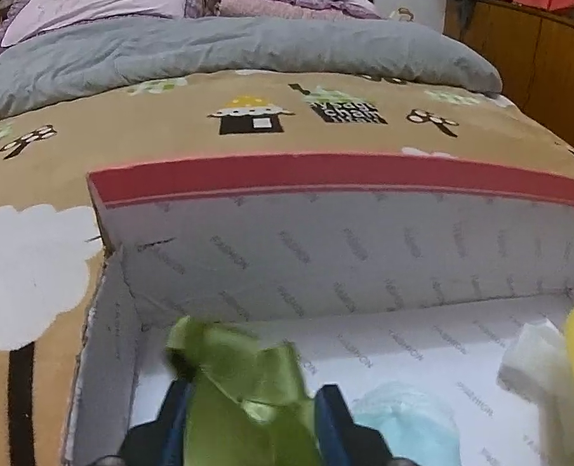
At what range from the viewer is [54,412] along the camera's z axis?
0.138m

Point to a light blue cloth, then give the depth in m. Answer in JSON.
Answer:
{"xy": [420, 432], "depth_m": 0.112}

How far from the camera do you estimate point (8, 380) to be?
0.471 ft

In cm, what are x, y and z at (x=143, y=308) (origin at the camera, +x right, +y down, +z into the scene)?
(-6.7, 3.5, 17.1)

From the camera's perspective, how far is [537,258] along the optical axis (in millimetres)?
186

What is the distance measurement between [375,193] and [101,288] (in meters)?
0.109

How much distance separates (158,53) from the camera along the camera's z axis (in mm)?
717

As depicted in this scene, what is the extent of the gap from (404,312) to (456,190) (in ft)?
0.253

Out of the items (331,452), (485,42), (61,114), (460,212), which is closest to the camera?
(331,452)

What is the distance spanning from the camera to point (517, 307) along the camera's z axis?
204 millimetres

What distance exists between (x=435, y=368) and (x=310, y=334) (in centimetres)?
6.4

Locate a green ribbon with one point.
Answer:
(261, 412)

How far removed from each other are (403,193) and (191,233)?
0.275 ft

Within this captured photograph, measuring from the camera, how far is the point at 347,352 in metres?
0.176

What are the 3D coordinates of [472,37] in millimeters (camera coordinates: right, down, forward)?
(993, -1072, 1718)

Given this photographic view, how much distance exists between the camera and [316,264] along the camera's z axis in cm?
16.9

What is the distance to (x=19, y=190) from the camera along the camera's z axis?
12.90 inches

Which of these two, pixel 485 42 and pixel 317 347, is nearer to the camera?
pixel 317 347

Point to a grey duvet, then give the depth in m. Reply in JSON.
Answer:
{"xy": [173, 51], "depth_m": 0.720}

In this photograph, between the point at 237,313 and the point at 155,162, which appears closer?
the point at 155,162

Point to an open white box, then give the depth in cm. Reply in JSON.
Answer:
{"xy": [331, 254], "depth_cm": 16.6}
